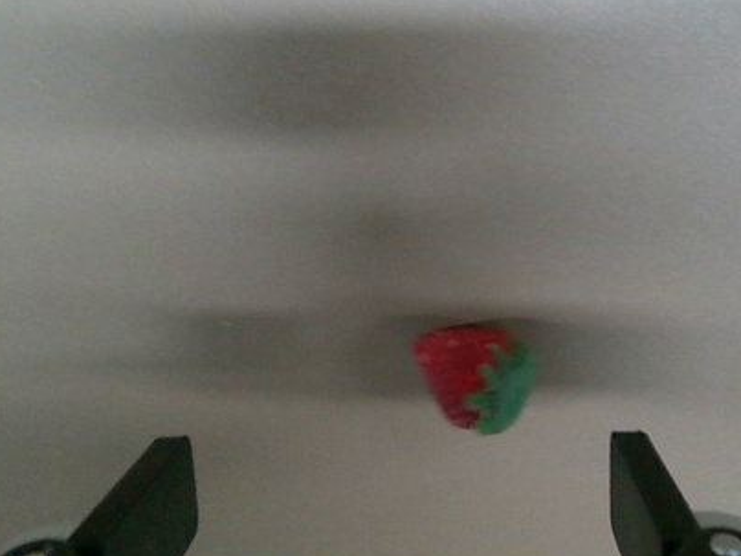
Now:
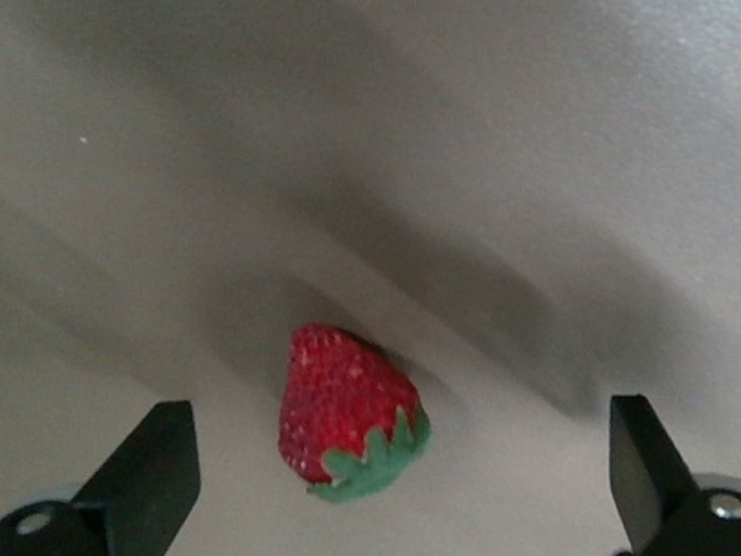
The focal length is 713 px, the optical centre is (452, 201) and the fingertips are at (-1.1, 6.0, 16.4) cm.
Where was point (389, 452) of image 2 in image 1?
[501, 373]
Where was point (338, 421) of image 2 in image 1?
[461, 377]
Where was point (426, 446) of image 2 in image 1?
[531, 358]
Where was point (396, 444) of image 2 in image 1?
[505, 367]
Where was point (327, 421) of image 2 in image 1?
[455, 380]
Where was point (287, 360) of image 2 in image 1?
[423, 368]
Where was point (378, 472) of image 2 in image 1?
[510, 392]
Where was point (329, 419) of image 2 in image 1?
[455, 379]
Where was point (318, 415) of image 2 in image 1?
[449, 381]
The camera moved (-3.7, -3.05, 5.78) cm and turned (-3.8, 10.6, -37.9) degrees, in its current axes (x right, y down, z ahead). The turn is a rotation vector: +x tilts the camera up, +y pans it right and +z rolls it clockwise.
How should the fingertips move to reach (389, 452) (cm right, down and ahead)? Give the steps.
In image 1: (501, 373)
Lens distortion: small
Corrected for the turn = (501, 373) rotated by (3.8, -10.6, 37.9) degrees = (276, 281)
Parallax in y = 281 − 452 = -171 px
Pixels from centre = 281 − 201 = 80 px
Depth = (focal length × move down − pixels from centre × move ahead) / parallax = (713 × (-3.05) − 80 × 5.78) / (-171) = (-2174.65 − 462.4) / (-171) = -2637.05 / (-171) = 15.4 cm
Right of the camera = (x − centre x) × depth / focal length = (389 − 452) × 15.4 / 713 = -1.4 cm
Down from the camera = (y − centre y) × depth / focal length = (452 − 201) × 15.4 / 713 = 5.4 cm
From the fingertips = (right, down, depth) − fingertips = (-1.4, 5.4, 15.4) − (-1.1, 6.0, 16.4) = (-0.3, -0.6, -1.0) cm
Between the fingers? yes
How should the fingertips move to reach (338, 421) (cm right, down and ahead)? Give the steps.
In image 1: (461, 377)
Lens distortion: small
Corrected for the turn = (461, 377) rotated by (3.8, -10.6, 37.9) degrees = (241, 260)
Parallax in y = 260 − 421 = -161 px
Pixels from centre = 260 − 201 = 59 px
Depth = (focal length × move down − pixels from centre × move ahead) / parallax = (713 × (-3.05) − 59 × 5.78) / (-161) = (-2174.65 − 341.02) / (-161) = -2515.67 / (-161) = 15.6 cm
Right of the camera = (x − centre x) × depth / focal length = (338 − 452) × 15.6 / 713 = -2.5 cm
Down from the camera = (y − centre y) × depth / focal length = (421 − 201) × 15.6 / 713 = 4.8 cm
From the fingertips = (right, down, depth) − fingertips = (-2.5, 4.8, 15.6) − (-1.1, 6.0, 16.4) = (-1.4, -1.2, -0.8) cm
Between the fingers? maybe
